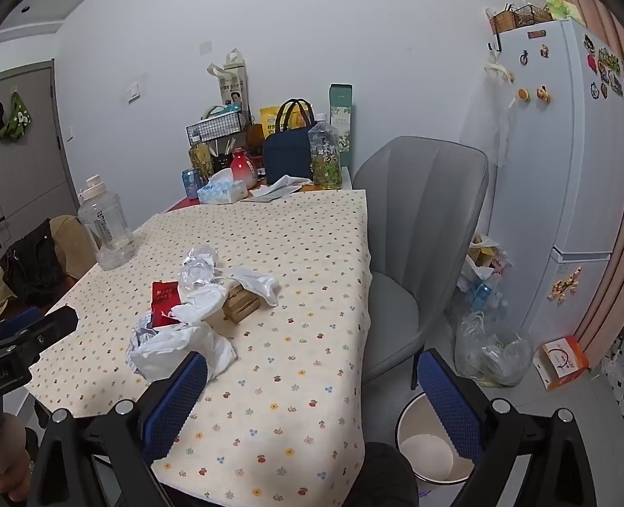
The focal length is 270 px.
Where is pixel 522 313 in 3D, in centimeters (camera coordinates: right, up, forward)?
(90.1, -23.4, 85.4)

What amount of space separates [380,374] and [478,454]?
1.982ft

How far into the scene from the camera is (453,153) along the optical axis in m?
0.612

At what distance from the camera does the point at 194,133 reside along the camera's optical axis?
3.254 feet

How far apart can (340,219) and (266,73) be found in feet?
2.816

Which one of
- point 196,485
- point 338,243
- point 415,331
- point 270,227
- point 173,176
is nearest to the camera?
point 196,485

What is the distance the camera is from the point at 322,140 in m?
0.707

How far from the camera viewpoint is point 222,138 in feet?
3.317

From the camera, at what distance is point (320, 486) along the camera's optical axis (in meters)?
0.150

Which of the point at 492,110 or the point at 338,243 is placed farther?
the point at 492,110

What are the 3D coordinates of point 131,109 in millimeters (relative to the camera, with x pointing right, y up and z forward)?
(-982, 822, 1060)

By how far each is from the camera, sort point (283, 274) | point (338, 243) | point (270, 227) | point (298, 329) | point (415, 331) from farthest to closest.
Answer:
1. point (415, 331)
2. point (270, 227)
3. point (338, 243)
4. point (283, 274)
5. point (298, 329)

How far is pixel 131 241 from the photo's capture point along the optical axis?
557mm

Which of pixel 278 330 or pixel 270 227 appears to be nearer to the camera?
pixel 278 330

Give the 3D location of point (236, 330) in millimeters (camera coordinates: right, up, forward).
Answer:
(-95, -96, 316)

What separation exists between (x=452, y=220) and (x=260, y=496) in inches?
24.92

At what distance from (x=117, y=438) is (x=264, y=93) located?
4.089 ft

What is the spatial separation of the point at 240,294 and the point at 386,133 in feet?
3.312

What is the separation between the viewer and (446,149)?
64.3 cm

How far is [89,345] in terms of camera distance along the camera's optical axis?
11.69 inches

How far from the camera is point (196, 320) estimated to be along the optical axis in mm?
253

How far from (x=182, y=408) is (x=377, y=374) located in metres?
0.599

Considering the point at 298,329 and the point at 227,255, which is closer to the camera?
the point at 298,329
